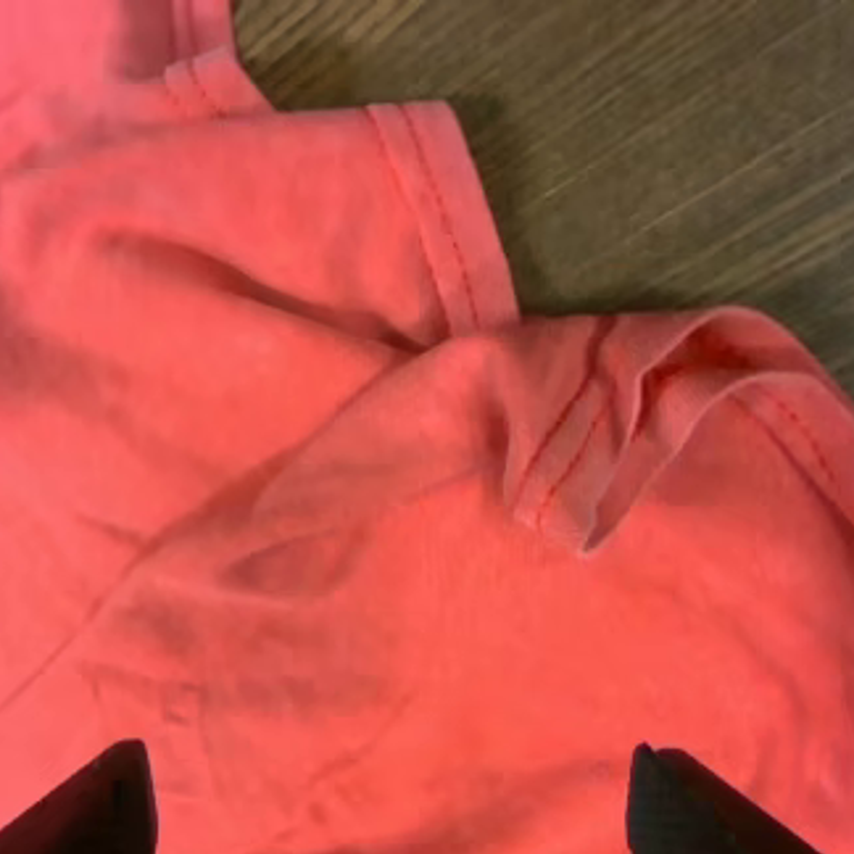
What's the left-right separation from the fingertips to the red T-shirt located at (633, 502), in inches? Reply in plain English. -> To be in line with the red T-shirt located at (633, 502), the fingertips should slide 1.6 inches right.
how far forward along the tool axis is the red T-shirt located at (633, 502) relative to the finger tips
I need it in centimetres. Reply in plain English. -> The forward distance from the fingertips along the gripper's pointing direction to the red T-shirt located at (633, 502) is 6.9 centimetres.
